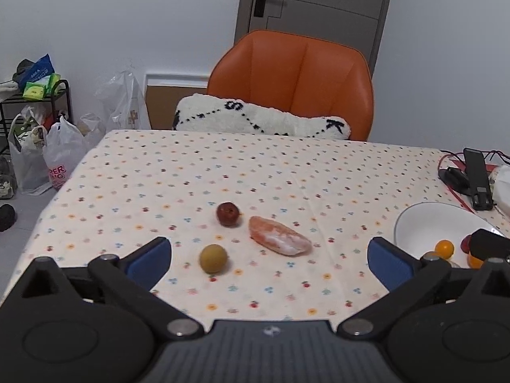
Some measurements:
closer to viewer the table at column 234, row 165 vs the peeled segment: peeled segment
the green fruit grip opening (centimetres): 2.8
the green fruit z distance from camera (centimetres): 26.2
